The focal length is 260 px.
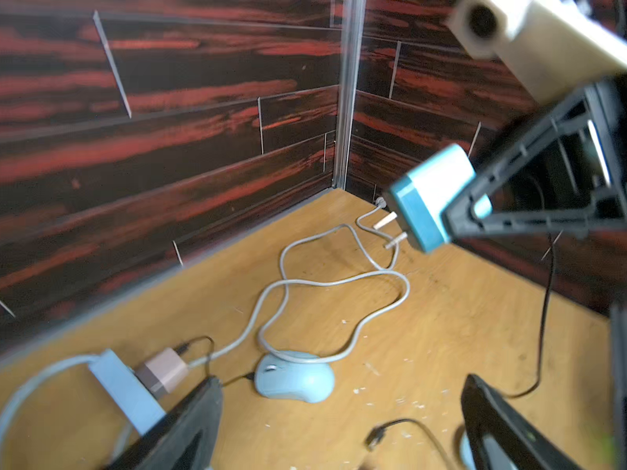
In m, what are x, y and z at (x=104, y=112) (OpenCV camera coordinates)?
(-0.274, -0.151, 0.376)

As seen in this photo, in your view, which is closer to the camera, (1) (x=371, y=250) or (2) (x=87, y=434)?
(2) (x=87, y=434)

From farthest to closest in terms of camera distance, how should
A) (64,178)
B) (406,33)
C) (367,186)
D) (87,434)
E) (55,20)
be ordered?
(367,186)
(406,33)
(64,178)
(87,434)
(55,20)

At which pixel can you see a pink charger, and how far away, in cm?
(163,373), 34.8 cm

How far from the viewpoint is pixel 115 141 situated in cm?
39.7

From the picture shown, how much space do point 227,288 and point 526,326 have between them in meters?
0.554

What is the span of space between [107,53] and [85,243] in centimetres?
24.9

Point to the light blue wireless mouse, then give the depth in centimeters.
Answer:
(294, 381), 34.9 centimeters

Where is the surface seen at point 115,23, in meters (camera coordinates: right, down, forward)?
(-0.240, -0.242, 0.348)

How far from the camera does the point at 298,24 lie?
1.738ft

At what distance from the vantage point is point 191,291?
19.88 inches

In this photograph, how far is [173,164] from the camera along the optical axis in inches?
18.39

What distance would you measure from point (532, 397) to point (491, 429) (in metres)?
0.428

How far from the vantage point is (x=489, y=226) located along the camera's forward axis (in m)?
0.130

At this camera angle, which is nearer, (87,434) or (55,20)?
(55,20)

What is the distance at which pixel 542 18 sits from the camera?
0.128 metres

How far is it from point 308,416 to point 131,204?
40.3cm

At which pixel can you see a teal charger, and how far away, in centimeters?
(427, 198), 13.0 centimeters

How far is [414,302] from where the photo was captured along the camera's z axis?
19.21 inches

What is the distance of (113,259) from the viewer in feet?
1.521
